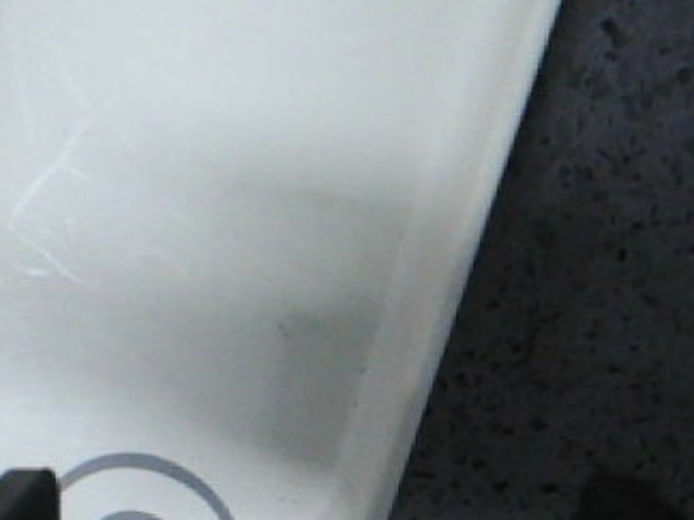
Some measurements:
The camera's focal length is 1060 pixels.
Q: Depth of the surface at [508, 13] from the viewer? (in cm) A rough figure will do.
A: I'd say 15 centimetres.
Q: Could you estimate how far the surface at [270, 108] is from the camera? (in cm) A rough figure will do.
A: About 16 centimetres.
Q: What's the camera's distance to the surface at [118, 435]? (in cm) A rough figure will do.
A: Estimated at 17 centimetres.
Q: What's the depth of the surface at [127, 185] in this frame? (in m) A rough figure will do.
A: Looks like 0.17 metres.
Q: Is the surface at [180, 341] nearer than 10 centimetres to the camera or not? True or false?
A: false
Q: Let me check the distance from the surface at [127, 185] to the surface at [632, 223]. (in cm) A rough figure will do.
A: About 8 centimetres apart.
